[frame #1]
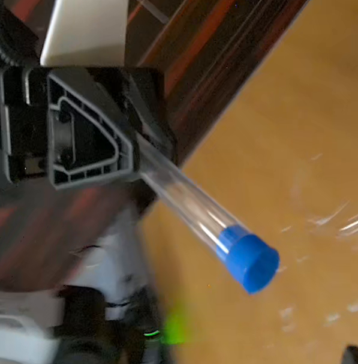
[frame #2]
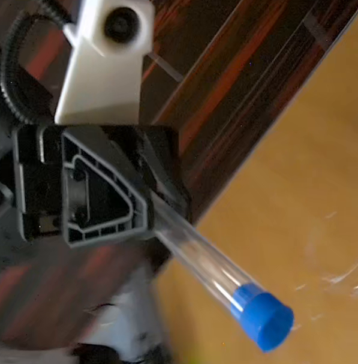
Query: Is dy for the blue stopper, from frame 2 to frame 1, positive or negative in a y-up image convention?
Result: positive
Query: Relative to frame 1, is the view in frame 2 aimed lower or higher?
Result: higher
